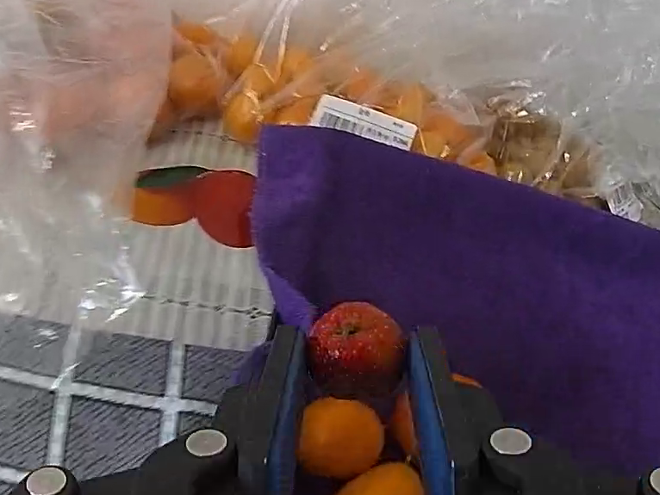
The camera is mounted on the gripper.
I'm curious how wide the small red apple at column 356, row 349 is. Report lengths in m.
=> 0.021
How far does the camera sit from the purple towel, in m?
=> 0.260
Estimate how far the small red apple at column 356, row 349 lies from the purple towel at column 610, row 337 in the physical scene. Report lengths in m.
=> 0.208
